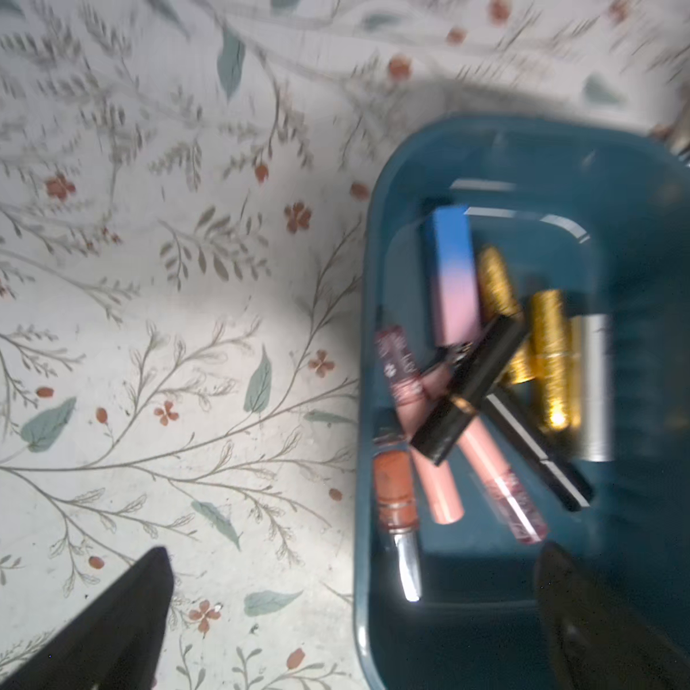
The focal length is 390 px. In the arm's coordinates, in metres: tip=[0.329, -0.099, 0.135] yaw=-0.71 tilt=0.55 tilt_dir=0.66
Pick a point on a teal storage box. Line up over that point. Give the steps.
Teal storage box: pixel (594, 211)
Spot straight below the gripper: (324, 457)
Gap right in the image ≈ 0.149 m
Gap up in the image ≈ 0.128 m
Image right, in the arm's axes = (cos(yaw), sin(yaw)) = (cos(-0.71), sin(-0.71)) = (0.758, -0.652)
Image up, in the arm's axes = (-sin(yaw), cos(yaw)) = (0.652, 0.758)
Move = gap right × image right + gap up × image up = 0.149 × (0.758, -0.652) + 0.128 × (0.652, 0.758) = (0.196, 0.000) m
Goal = tip + move = (0.329, -0.099) + (0.196, 0.000) = (0.525, -0.099) m
Distance to move = √(0.196² + 0.000²) = 0.196 m
Lined up before moving (within 0.02 m)? 0.196 ≥ 0.02, so no
